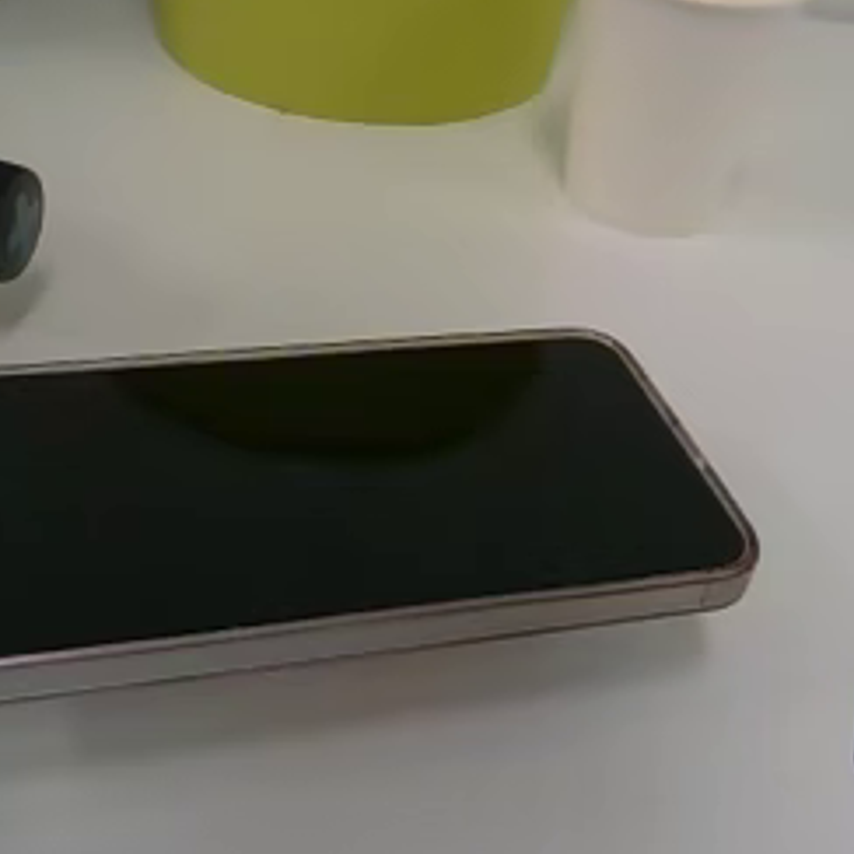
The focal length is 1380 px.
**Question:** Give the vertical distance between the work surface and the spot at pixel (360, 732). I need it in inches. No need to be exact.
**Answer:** 0

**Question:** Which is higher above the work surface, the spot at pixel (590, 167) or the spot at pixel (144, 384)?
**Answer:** spot at pixel (144, 384)

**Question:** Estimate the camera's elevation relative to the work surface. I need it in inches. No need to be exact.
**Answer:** 8

